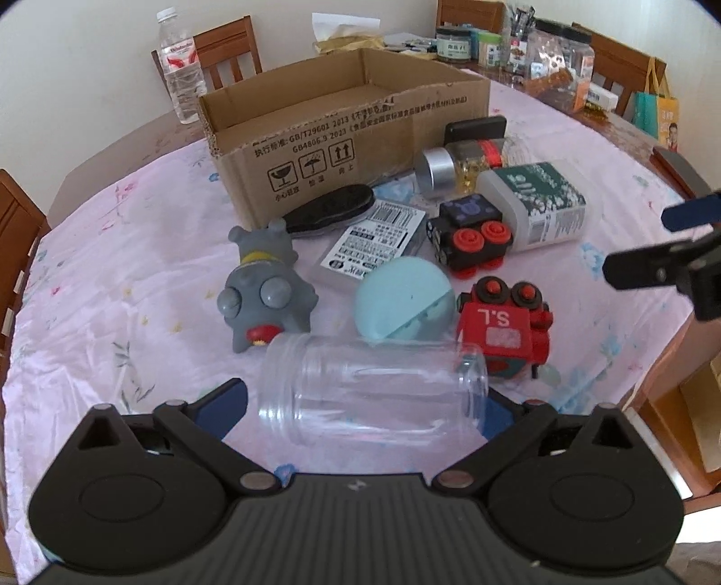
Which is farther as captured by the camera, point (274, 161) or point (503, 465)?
point (274, 161)

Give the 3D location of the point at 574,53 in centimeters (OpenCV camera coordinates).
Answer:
(31.4, -35.9, 30.3)

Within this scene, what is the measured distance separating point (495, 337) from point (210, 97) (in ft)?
1.375

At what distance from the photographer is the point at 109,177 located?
40.3 centimetres

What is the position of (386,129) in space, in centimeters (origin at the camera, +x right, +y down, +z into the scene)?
(2.4, -13.6, 23.8)

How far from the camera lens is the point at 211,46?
0.868 metres

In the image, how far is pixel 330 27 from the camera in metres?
0.474

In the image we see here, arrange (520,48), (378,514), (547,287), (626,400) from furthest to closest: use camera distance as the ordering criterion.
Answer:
(520,48) → (547,287) → (626,400) → (378,514)

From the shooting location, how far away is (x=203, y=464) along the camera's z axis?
0.065 metres

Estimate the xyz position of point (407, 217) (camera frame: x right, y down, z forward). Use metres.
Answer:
(0.037, -0.062, 0.235)

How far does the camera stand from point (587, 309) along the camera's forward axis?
0.604ft

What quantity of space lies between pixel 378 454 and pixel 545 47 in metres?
0.571

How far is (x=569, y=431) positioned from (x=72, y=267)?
0.427 metres

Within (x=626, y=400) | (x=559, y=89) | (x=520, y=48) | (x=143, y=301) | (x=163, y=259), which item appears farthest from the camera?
(x=520, y=48)

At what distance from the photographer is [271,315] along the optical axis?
0.176m

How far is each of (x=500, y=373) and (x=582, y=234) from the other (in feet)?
0.463

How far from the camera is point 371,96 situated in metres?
0.395

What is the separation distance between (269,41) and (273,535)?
1.482 meters

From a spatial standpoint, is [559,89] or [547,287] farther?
[559,89]

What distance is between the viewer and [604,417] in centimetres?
7.3

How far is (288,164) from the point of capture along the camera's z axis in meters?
0.220

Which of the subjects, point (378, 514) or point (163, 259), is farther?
point (163, 259)

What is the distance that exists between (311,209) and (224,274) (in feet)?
0.262
